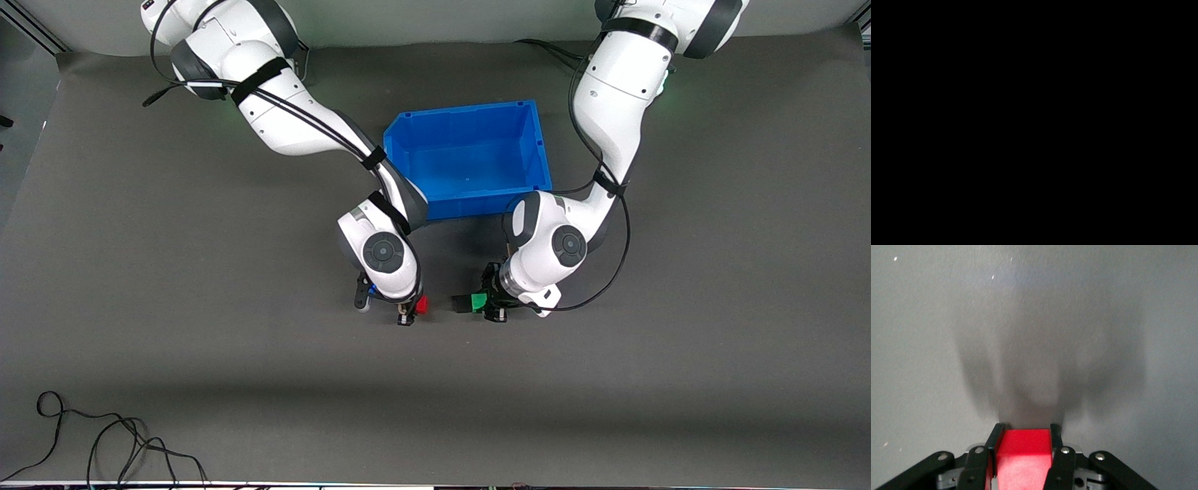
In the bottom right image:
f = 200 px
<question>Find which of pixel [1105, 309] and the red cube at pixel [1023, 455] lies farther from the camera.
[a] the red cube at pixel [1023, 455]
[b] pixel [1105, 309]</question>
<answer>b</answer>
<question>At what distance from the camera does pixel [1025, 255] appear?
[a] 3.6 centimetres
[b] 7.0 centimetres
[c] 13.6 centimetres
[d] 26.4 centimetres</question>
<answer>c</answer>
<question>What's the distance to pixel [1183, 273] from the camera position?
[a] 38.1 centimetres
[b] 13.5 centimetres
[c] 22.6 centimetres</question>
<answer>b</answer>
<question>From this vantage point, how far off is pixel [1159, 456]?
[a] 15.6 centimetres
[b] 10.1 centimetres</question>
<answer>a</answer>
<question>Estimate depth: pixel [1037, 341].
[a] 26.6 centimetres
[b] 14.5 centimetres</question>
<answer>b</answer>
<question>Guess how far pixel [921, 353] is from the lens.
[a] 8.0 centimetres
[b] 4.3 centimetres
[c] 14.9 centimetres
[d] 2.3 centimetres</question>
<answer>c</answer>
